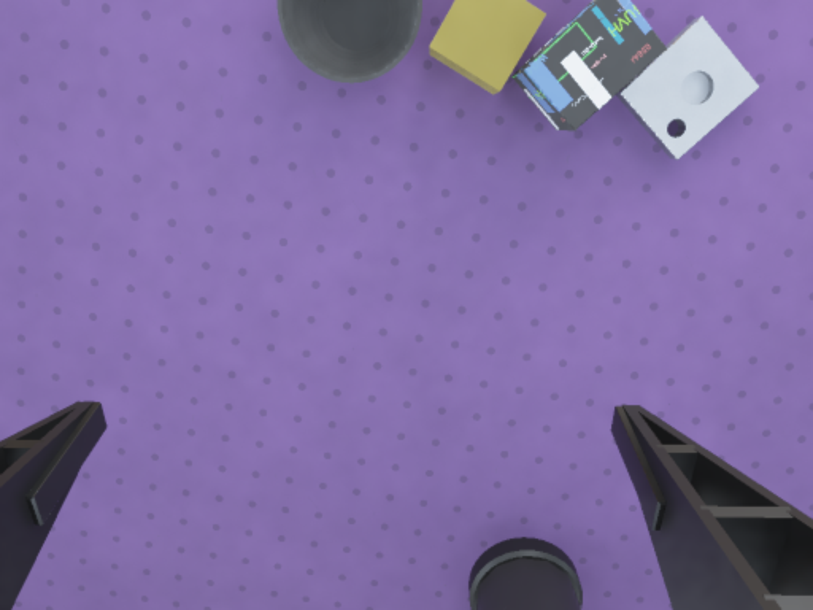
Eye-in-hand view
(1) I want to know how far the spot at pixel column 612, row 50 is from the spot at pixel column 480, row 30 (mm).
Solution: 76
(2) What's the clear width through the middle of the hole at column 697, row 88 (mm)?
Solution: 21
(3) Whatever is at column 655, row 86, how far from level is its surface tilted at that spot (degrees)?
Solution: 0
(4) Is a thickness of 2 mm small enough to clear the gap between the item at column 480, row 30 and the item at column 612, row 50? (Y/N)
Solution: Y
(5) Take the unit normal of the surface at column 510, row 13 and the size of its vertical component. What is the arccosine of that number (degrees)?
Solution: 0
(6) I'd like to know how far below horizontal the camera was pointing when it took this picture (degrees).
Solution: 74
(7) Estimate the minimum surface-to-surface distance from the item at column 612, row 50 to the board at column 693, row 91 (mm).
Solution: 7
